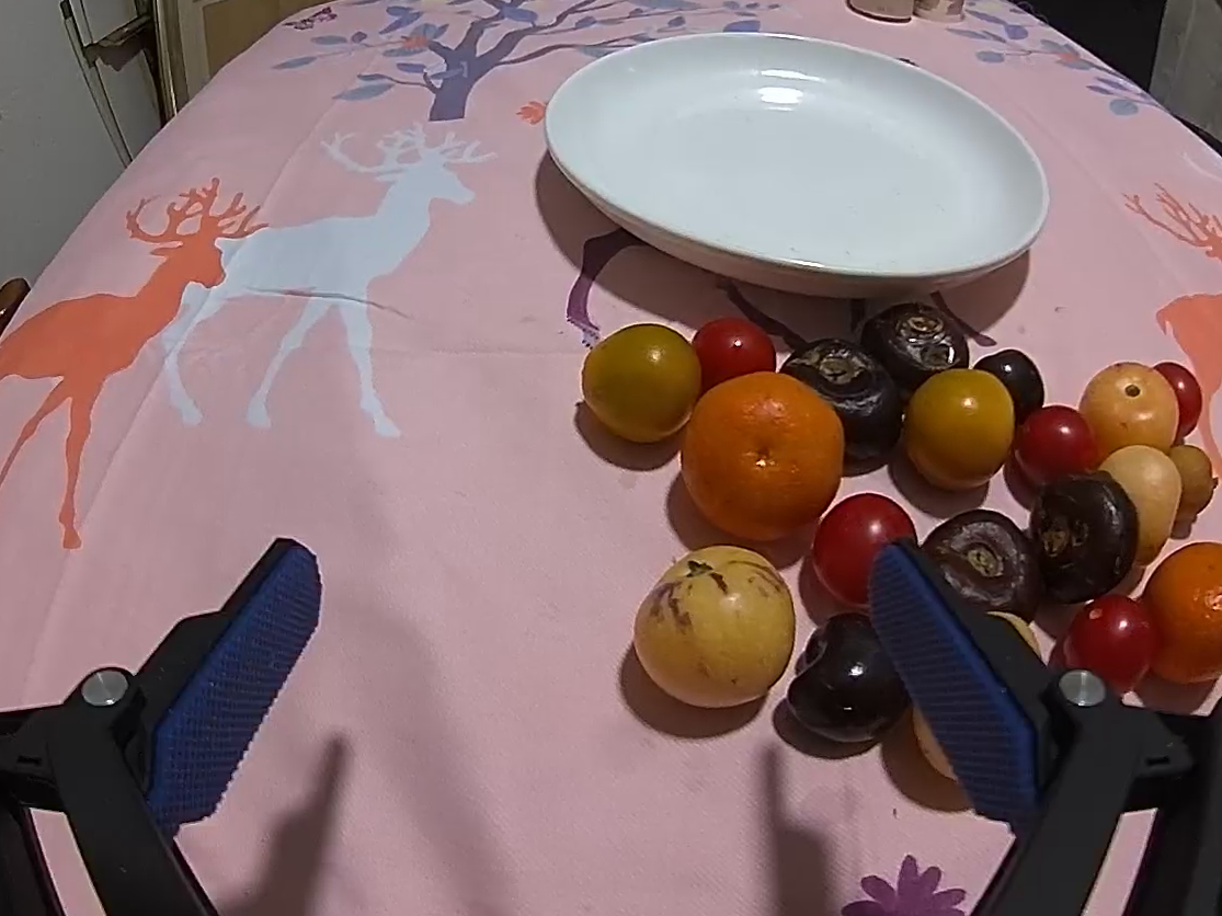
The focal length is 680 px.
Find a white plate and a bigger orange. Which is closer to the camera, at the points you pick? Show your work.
White plate: at (769, 159), depth ≈ 33.7 cm
Bigger orange: at (764, 446), depth ≈ 17.3 cm
Comparison: 17.3 < 33.7
Answer: bigger orange
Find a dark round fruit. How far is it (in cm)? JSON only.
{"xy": [855, 386], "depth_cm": 20.8}
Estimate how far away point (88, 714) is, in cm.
5.5
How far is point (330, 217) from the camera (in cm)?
32.4
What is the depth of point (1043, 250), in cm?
29.0
